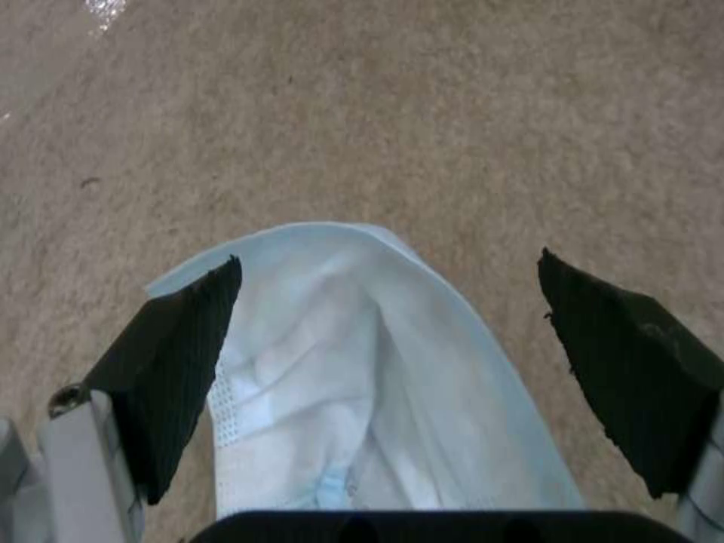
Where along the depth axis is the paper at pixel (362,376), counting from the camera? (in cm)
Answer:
15.1 cm
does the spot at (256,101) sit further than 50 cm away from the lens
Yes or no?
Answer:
no
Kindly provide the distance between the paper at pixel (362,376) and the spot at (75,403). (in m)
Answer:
0.100 m
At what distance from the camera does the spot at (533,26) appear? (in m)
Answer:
0.205 m
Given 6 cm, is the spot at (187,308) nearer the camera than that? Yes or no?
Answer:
no
